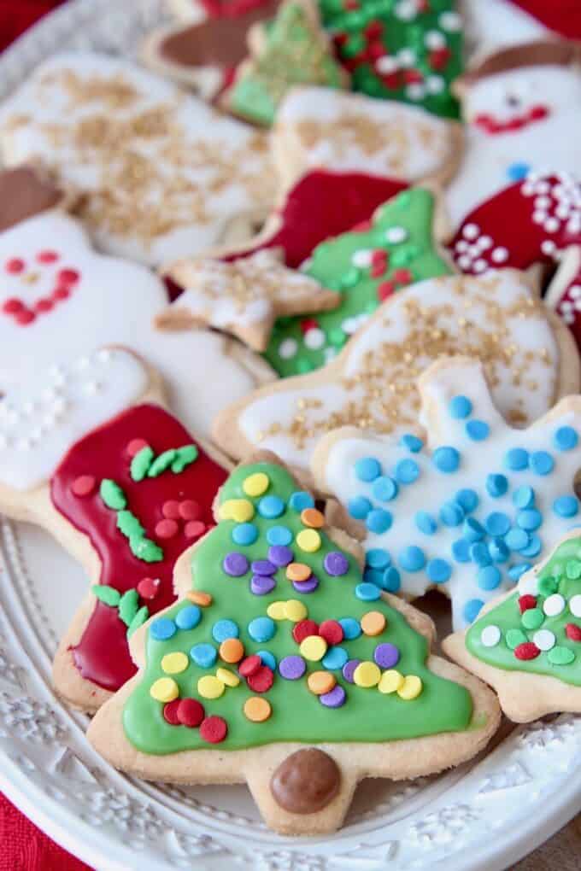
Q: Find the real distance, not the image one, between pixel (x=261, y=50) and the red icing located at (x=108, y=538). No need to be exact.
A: about 165 mm
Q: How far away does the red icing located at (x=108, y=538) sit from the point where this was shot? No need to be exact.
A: about 379 mm
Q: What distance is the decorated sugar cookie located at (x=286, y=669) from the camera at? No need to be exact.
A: about 351 mm
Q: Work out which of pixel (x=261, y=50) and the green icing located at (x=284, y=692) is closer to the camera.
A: the green icing located at (x=284, y=692)
